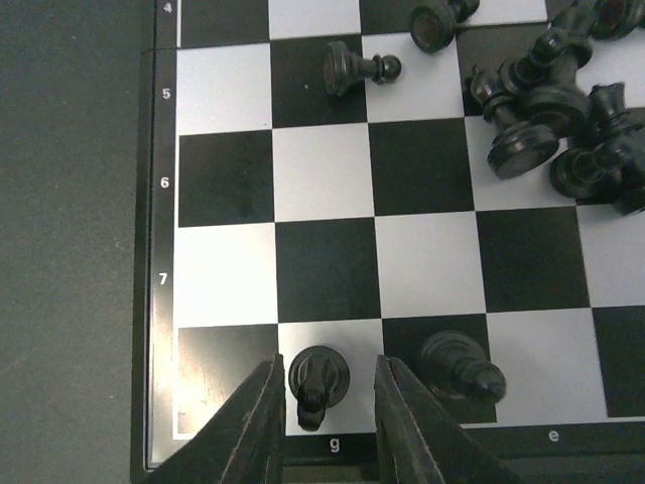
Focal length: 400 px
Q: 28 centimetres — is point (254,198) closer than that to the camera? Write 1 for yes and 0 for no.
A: 1
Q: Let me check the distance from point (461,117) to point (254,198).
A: about 7.2 centimetres
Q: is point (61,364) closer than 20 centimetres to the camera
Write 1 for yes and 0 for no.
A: 1
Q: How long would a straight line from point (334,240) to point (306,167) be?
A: about 2.5 centimetres
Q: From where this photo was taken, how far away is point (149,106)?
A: about 13.5 centimetres
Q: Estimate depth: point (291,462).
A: about 11.5 centimetres
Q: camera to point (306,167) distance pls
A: about 12.8 centimetres
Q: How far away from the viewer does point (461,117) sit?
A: about 12.8 centimetres
